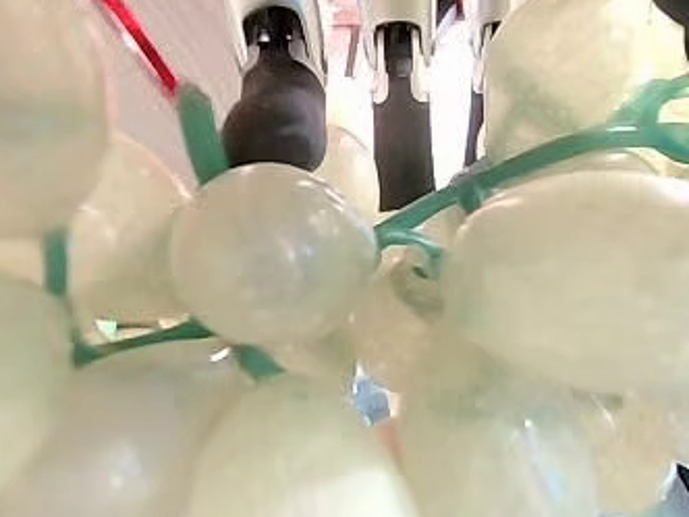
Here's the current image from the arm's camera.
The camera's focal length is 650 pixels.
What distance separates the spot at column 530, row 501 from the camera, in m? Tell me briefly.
The spot at column 530, row 501 sits about 0.078 m away.
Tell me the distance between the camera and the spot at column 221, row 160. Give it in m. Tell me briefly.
Depth: 0.100 m.
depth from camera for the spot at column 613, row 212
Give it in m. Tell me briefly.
That's 0.072 m.
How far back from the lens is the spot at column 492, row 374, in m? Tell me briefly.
Around 0.083 m.
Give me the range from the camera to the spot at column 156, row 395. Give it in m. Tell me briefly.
It's 0.086 m away.
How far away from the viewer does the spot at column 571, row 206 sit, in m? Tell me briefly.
I'd estimate 0.075 m.
